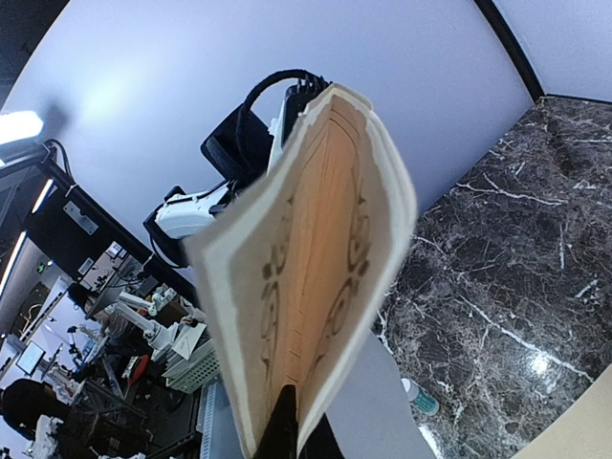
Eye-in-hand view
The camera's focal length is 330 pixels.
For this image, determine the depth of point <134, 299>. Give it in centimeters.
118.4
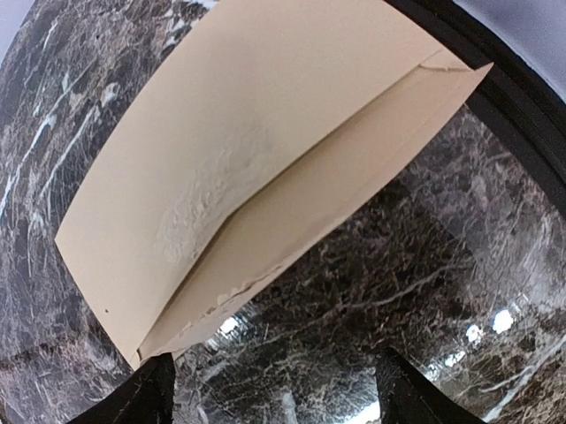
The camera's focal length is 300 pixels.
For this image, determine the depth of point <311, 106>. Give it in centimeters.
11.0
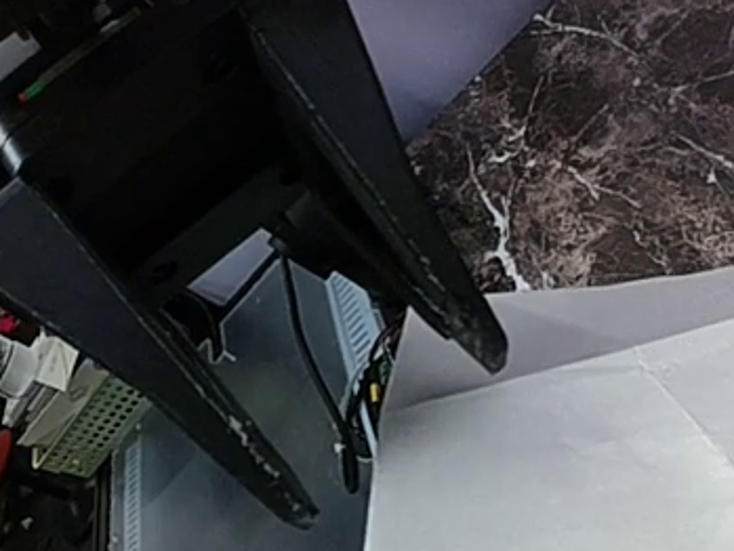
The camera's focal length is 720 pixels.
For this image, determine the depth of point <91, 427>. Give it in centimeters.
84.5
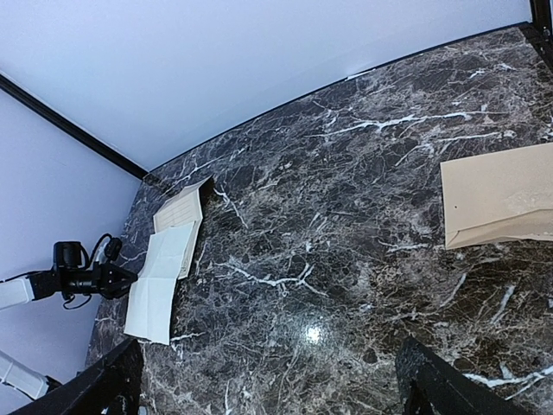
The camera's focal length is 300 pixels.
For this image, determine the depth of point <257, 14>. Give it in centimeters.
45.0
